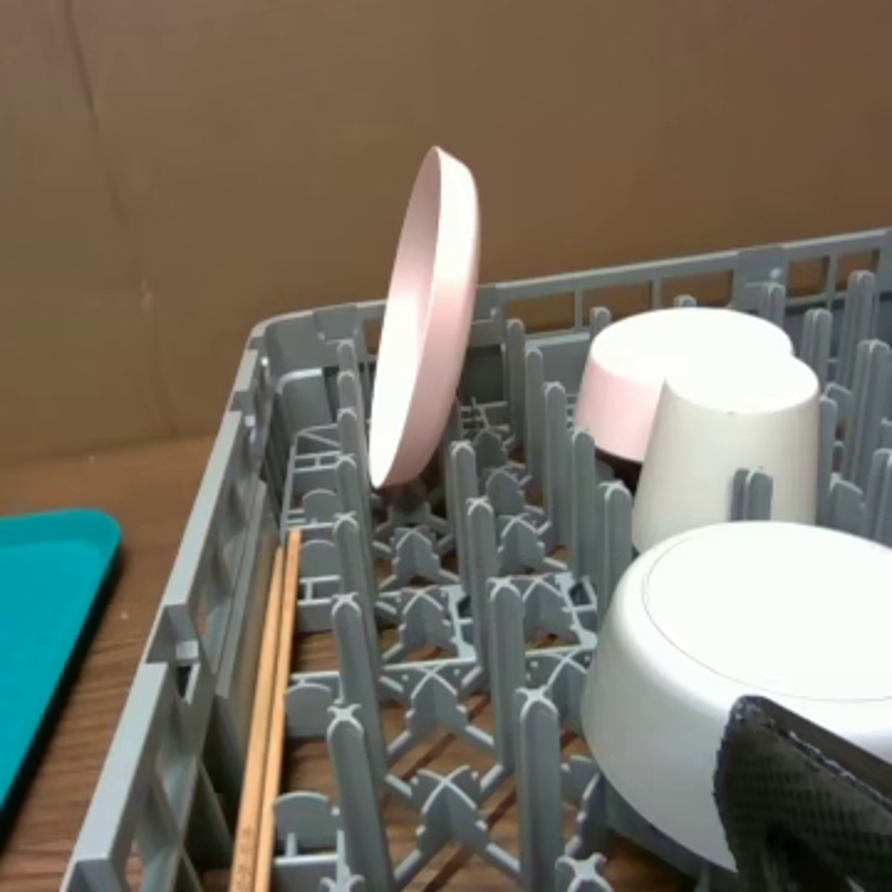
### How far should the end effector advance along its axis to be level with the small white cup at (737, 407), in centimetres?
about 21.3 cm

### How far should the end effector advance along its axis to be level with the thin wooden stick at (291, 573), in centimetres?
about 27.5 cm

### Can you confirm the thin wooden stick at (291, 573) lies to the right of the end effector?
no

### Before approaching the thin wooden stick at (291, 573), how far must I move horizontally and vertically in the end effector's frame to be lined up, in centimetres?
2.2 cm left / 16.1 cm down

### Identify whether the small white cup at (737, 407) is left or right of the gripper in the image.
right

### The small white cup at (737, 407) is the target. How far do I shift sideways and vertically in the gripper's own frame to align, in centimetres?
15.4 cm right / 4.4 cm down

